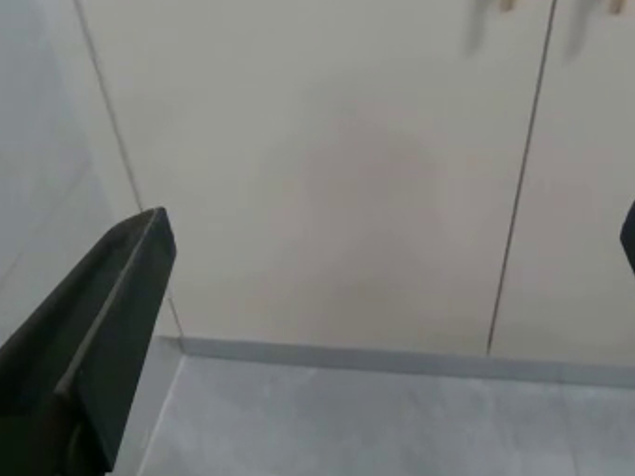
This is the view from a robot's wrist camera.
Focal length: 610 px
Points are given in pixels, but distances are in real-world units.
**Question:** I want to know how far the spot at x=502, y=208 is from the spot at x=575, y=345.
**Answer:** Around 239 mm.

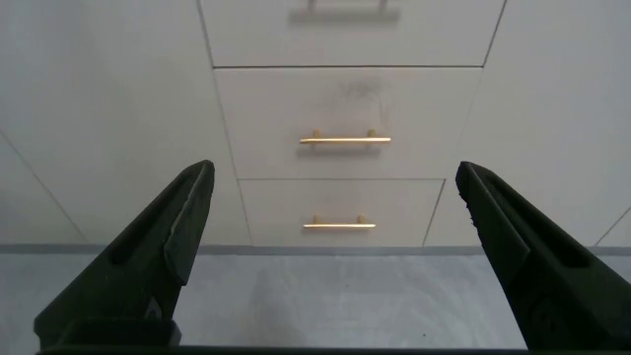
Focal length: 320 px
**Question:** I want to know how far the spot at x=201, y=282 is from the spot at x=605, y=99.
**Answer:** Around 885 mm.

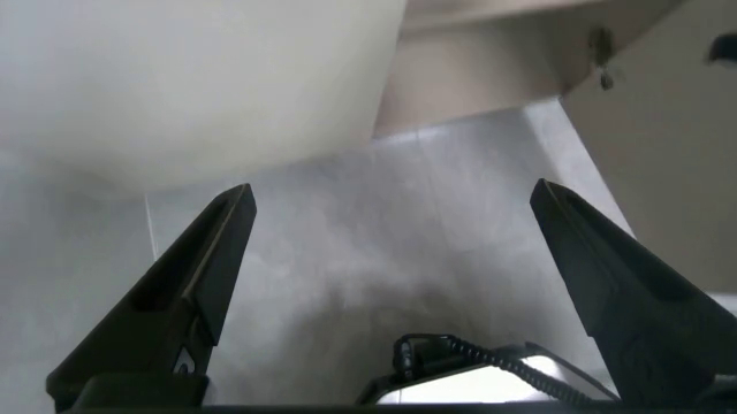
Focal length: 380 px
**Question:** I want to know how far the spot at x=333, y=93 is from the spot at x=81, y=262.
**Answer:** Around 413 mm.

